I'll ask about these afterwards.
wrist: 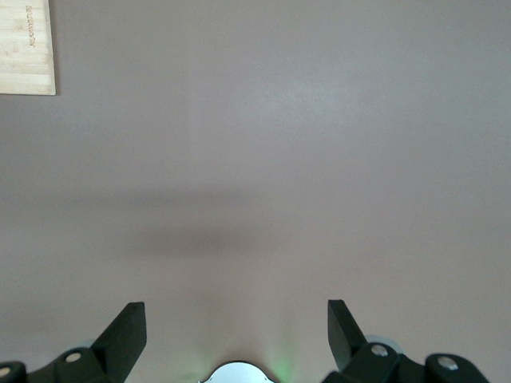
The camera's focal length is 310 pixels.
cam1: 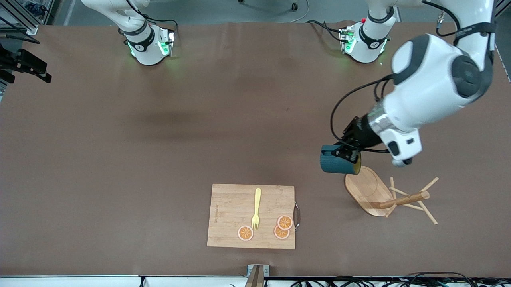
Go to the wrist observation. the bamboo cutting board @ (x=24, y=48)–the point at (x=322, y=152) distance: 0.610 metres
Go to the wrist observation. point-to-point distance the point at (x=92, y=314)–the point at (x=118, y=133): 0.409 metres
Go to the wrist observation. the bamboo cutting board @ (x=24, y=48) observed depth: 0.588 metres
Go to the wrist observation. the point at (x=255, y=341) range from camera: 0.695 metres
